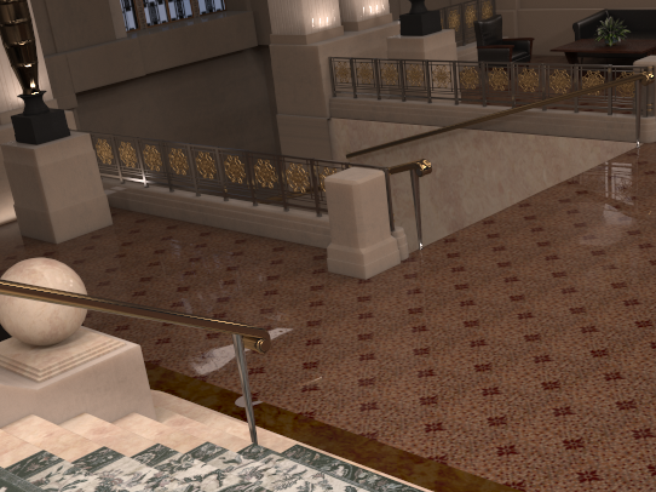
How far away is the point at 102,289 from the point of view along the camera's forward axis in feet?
31.5

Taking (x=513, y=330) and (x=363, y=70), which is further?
(x=363, y=70)

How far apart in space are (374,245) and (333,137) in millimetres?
6690

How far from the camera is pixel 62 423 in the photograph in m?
5.69

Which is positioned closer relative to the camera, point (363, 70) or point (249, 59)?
point (363, 70)

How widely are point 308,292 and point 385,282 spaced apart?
0.64m

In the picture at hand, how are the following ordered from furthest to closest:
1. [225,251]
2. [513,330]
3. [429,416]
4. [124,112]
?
[124,112]
[225,251]
[513,330]
[429,416]

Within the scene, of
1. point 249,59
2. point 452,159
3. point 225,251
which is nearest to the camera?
point 225,251

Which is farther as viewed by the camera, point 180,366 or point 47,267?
point 180,366

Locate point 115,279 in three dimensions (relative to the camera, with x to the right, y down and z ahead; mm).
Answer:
(-1923, 308, 9817)

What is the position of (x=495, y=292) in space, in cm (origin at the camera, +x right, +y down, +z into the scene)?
(131, 36, 835)

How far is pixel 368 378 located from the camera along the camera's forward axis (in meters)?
7.13

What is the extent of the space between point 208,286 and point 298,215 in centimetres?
128

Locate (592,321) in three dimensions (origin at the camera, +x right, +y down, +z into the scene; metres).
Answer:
(1.88, 0.53, 7.58)

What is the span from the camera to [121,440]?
541cm

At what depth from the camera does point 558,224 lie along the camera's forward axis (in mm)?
9757

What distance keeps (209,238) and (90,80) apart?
10668 mm

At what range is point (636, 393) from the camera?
646 cm

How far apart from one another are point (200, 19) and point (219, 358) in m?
15.9

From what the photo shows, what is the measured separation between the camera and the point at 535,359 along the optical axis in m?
7.10

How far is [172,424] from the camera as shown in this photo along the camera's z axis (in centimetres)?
615

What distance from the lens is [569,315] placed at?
7.74 m

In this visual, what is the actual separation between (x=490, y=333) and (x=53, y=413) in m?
3.28
